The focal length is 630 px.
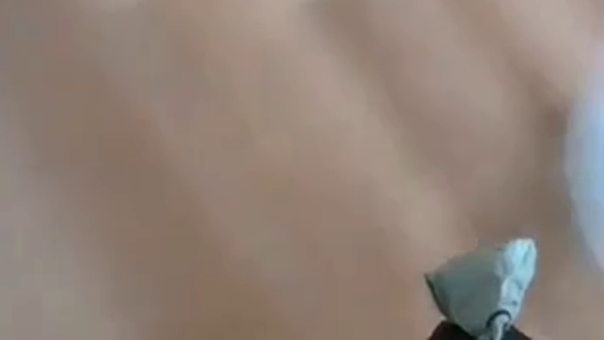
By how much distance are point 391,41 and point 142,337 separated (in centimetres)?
11.4

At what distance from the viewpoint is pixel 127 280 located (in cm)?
17.5

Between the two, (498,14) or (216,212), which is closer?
(216,212)

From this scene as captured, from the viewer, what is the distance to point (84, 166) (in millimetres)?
183

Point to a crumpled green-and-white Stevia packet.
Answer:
[488,284]

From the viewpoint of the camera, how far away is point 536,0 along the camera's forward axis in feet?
0.700

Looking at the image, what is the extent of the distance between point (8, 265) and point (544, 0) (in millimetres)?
182

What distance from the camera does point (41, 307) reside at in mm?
172

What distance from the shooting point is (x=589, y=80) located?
0.207m

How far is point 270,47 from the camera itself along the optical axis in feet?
0.651

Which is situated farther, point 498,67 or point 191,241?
point 498,67

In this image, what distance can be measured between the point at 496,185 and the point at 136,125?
0.107m

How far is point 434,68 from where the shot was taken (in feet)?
0.662

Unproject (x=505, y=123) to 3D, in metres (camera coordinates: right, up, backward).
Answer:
(0.066, 0.015, -0.199)

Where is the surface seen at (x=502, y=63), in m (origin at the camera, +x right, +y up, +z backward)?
(0.066, 0.036, -0.205)

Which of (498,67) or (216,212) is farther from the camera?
(498,67)

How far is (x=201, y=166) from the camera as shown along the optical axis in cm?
18.6

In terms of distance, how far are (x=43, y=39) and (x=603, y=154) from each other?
0.165 metres
